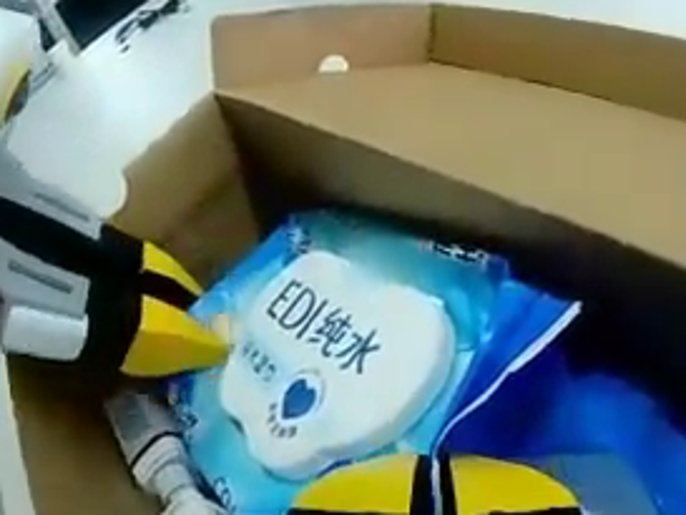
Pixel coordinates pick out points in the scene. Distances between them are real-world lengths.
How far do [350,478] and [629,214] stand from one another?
3.38 inches

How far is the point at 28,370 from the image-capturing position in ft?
0.645

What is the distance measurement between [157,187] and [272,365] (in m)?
0.122

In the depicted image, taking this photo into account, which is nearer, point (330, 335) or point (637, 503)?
point (637, 503)

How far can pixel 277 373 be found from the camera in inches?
6.88

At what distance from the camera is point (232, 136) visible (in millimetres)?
264

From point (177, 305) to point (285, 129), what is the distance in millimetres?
94

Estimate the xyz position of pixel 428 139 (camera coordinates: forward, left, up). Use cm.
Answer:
(16.4, -2.7, 3.8)

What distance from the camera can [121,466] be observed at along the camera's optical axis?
0.201 metres

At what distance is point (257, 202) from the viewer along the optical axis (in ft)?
0.943

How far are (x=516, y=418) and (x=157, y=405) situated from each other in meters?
0.162

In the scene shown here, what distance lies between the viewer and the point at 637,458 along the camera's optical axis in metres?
0.105

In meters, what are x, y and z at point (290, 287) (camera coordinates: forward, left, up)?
(0.197, 0.020, -0.011)

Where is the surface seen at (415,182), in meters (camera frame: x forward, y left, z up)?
(0.152, -0.021, 0.022)

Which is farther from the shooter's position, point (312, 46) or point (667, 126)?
point (312, 46)

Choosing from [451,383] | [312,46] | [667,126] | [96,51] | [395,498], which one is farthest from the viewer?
[96,51]

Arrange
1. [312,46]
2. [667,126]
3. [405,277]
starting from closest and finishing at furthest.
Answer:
[405,277] < [667,126] < [312,46]

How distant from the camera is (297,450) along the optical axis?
14.5 centimetres

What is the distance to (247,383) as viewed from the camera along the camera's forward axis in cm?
18.3

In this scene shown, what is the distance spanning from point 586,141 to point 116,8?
2779 millimetres

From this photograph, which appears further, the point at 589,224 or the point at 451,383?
the point at 451,383

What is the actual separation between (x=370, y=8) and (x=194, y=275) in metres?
0.184

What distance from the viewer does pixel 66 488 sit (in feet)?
0.488
